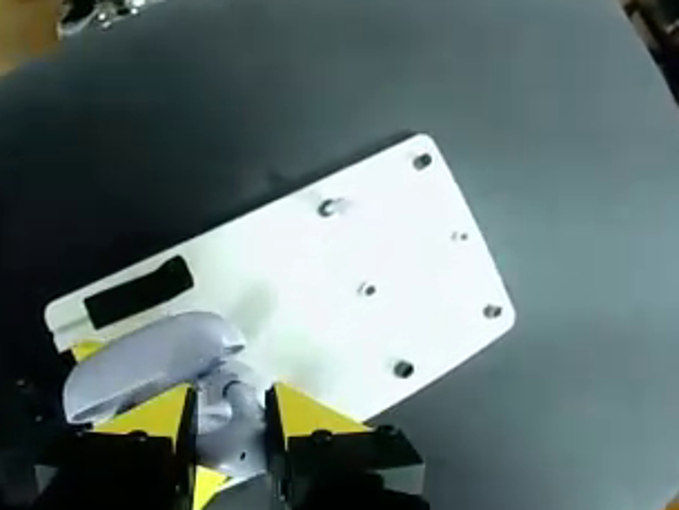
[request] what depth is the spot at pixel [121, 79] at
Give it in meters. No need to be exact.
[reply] 0.30
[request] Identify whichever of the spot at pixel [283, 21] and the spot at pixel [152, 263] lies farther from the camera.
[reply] spot at pixel [283, 21]
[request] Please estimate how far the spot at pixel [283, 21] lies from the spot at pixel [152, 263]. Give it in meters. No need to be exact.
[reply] 0.21
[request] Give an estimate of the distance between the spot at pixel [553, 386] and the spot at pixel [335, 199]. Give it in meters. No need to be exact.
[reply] 0.24
